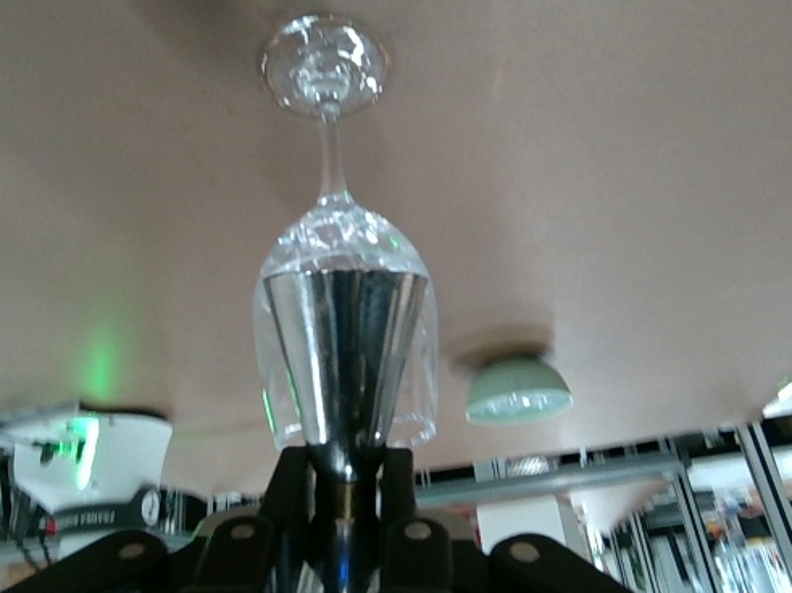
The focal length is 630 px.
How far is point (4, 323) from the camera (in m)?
0.555
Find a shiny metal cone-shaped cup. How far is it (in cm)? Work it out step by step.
Location: (344, 323)
Edges: (345, 269), (345, 481)
Size in the image = 481 - 269 = 212 px
True size ~ 4.7 cm
Depth = focal length * true size / size in the image = 630 * 4.7 / 212 = 14.0 cm
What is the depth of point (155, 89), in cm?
33.1
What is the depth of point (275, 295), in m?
0.147
